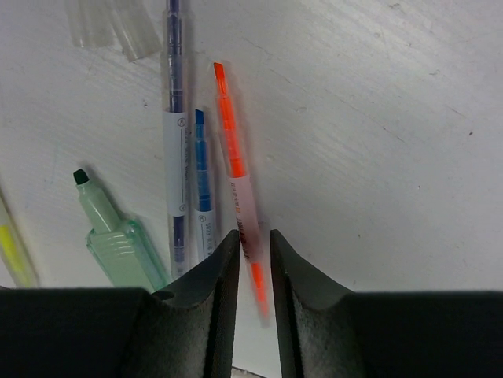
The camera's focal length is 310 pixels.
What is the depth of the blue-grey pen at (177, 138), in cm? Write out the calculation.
Physical size ~ 1.0 cm
Opposite edges: (163, 139), (188, 138)
Size in the image = sqrt((188 - 163)**2 + (139 - 138)**2) = 25 px
Depth = focal length * physical size / size in the image = 310 * 1.0 / 25 = 12.4 cm
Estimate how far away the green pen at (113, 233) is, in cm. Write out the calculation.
Physical size ~ 2.7 cm
Opposite edges: (89, 250), (133, 219)
Size in the image = sqrt((133 - 89)**2 + (250 - 219)**2) = 54 px
Depth = focal length * physical size / size in the image = 310 * 2.7 / 54 = 15.5 cm
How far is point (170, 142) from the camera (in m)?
0.128
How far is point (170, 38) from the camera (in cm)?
11.1
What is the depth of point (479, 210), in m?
0.147
